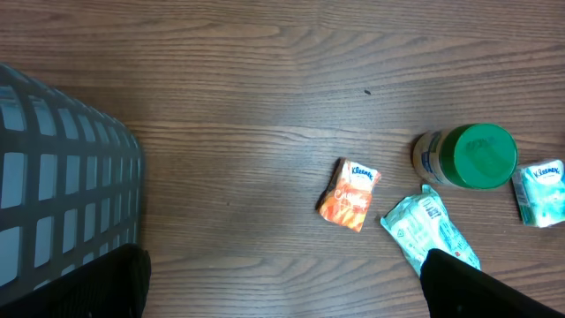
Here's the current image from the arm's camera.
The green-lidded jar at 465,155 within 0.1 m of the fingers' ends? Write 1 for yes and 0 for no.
0
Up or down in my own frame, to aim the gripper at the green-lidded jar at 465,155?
down
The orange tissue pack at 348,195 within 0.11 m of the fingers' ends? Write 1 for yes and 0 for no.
0
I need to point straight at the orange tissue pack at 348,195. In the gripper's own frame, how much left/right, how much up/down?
right 0.074 m, down 0.107 m
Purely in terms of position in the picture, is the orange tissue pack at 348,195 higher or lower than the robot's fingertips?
higher
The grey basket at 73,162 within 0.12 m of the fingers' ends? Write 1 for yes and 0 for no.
0
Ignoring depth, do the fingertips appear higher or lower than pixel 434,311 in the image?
higher
